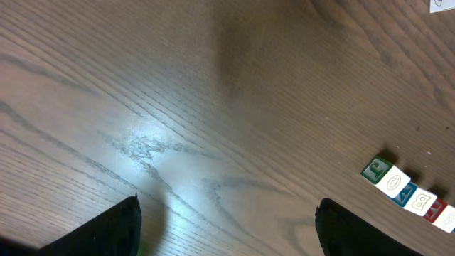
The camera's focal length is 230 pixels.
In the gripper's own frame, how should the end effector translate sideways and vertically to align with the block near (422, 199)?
0.221 meters right / 0.115 meters down

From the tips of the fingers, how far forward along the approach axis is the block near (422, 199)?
0.128 meters

